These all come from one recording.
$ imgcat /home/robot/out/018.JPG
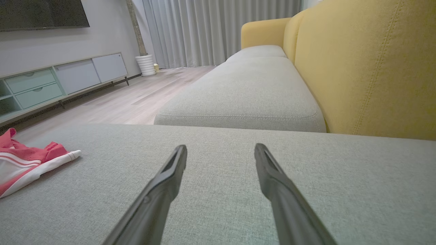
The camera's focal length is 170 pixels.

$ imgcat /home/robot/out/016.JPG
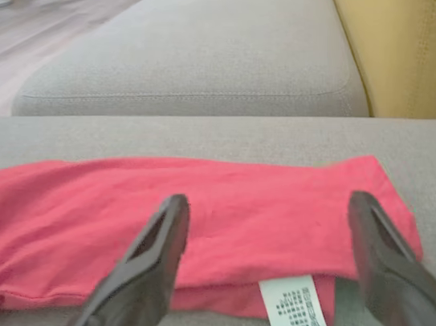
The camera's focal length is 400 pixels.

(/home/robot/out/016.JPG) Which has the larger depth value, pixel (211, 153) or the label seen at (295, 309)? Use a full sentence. Checking pixel (211, 153) against the label seen at (295, 309), the farther from the camera turns out to be pixel (211, 153).
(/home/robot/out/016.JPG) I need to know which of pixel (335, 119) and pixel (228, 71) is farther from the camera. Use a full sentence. In terms of distance to the camera, between pixel (335, 119) and pixel (228, 71) the larger belongs to pixel (228, 71).
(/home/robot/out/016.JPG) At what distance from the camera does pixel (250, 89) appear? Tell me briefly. The depth of pixel (250, 89) is 0.56 m.
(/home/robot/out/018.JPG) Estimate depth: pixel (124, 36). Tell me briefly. The range from the camera to pixel (124, 36) is 2.89 m.
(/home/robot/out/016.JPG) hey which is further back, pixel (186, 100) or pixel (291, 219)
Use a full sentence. Out of pixel (186, 100) and pixel (291, 219), the one further from the camera is pixel (186, 100).
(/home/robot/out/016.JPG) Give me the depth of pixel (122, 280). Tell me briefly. Pixel (122, 280) sits 0.08 m from the camera.
